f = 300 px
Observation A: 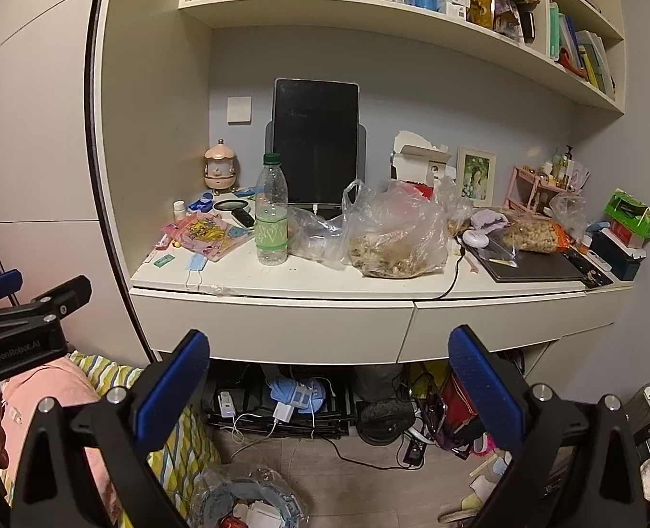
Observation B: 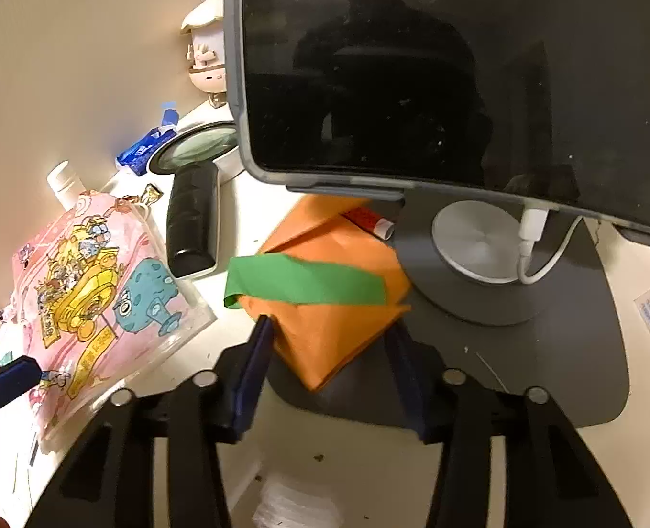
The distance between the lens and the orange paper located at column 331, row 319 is 11.1 cm.
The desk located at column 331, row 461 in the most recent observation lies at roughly 10.0 cm from the camera.
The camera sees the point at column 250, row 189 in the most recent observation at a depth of 21.7 cm.
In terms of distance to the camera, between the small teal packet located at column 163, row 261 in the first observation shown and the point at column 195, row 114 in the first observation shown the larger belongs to the point at column 195, row 114 in the first observation shown.
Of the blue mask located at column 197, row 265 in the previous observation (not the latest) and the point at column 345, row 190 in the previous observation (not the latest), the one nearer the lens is the blue mask located at column 197, row 265 in the previous observation (not the latest).
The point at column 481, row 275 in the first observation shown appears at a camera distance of 61.6 cm.
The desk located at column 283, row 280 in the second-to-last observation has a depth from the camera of 55.8 cm.
